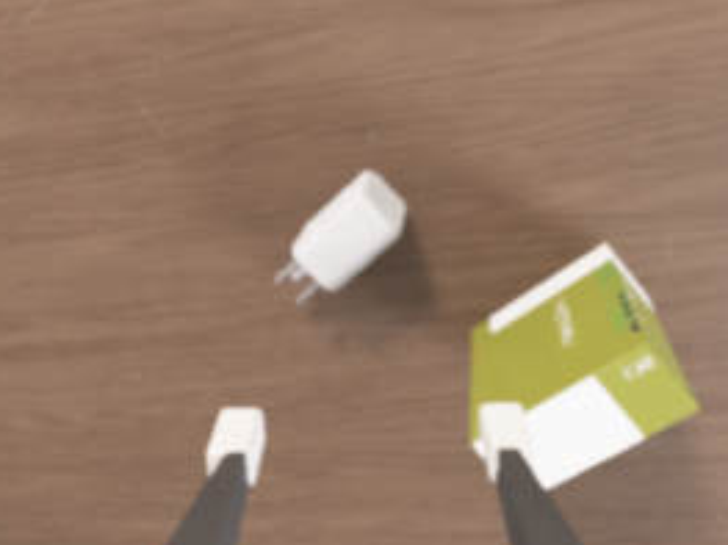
Query: Distance between the point at (427, 336) and the plug at (347, 233) please
a: 0.120 metres b: 0.078 metres
Result: b
Query: Which of the point at (23, 302) and the plug at (347, 233) is at the greater distance from the camera?
a: the plug at (347, 233) b: the point at (23, 302)
Result: b
Query: i need the depth for the point at (427, 336)
a: 0.220 metres b: 0.324 metres c: 0.101 metres d: 0.149 metres
Result: b
